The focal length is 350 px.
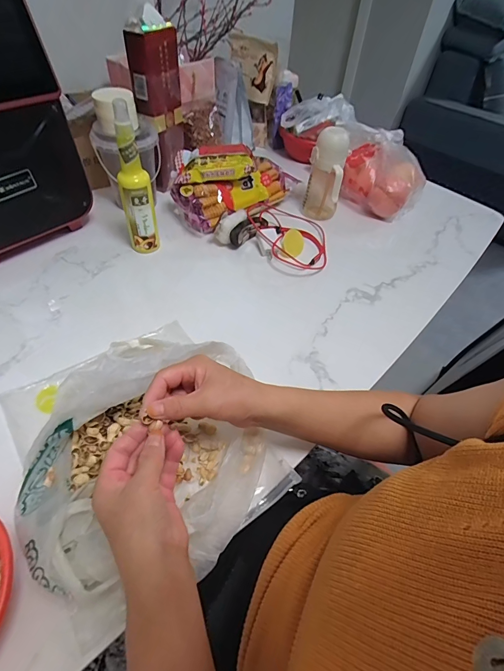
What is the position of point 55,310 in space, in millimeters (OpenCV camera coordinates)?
(-311, -39, 557)

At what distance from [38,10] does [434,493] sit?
1049mm

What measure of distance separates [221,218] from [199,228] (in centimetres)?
6.3

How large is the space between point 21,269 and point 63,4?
1.782 ft

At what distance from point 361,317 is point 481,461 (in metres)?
0.384

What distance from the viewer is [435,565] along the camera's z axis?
207mm

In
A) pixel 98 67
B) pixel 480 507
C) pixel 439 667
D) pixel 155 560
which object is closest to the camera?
pixel 439 667

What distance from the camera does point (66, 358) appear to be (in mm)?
502

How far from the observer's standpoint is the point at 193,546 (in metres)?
0.338

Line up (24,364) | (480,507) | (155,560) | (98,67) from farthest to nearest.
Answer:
(98,67) > (24,364) > (155,560) > (480,507)

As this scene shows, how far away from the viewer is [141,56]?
0.631 meters

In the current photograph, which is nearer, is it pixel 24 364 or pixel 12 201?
pixel 24 364

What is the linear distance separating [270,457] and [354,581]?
0.195 m

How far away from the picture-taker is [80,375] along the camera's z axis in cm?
37.5

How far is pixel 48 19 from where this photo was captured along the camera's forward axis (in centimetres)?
71.5

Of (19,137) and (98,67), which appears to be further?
(98,67)

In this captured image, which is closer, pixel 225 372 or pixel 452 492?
pixel 452 492

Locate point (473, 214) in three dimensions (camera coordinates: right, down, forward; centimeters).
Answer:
(52.0, -28.5, 82.4)

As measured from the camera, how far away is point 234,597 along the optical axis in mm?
417

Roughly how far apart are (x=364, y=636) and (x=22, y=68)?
0.770m

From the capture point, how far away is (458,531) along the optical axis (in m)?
0.210

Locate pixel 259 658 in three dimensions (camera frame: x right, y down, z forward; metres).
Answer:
(0.006, 0.258, 0.281)

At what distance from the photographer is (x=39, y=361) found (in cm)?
49.4
